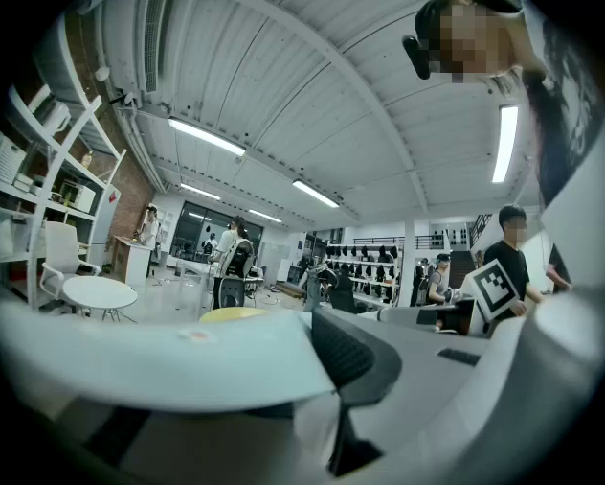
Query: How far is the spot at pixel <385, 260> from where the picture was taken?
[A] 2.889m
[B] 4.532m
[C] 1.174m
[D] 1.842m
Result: A
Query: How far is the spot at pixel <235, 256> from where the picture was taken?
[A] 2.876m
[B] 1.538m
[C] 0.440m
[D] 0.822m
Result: B
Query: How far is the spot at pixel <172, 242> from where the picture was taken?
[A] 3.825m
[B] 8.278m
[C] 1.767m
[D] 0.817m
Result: A
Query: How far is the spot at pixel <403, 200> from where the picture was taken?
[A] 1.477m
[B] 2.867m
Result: B
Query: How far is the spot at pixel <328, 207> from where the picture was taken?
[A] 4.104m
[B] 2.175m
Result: A
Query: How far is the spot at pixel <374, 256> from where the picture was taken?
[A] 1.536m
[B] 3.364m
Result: B
